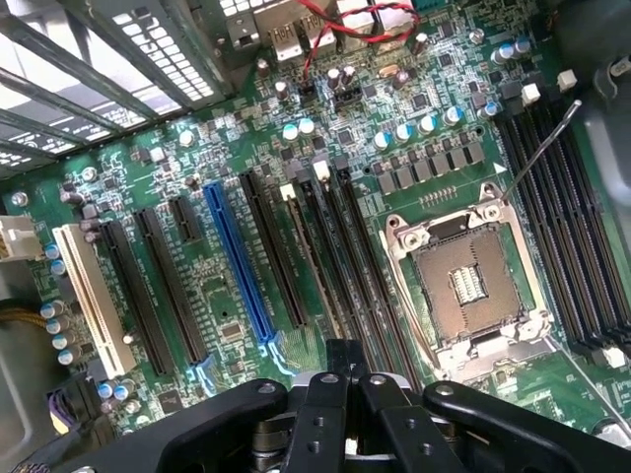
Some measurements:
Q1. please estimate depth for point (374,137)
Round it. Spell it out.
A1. twenty-one centimetres

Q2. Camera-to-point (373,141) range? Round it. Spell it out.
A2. twenty-one centimetres

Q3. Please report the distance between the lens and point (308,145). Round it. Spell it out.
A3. twenty-two centimetres

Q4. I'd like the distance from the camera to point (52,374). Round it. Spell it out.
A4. twenty-one centimetres

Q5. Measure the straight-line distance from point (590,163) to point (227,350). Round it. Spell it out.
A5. twenty-three centimetres

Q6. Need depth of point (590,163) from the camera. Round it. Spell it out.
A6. twenty-two centimetres

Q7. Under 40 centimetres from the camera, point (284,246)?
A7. yes

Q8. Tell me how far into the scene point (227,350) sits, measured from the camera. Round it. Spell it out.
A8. twenty-two centimetres

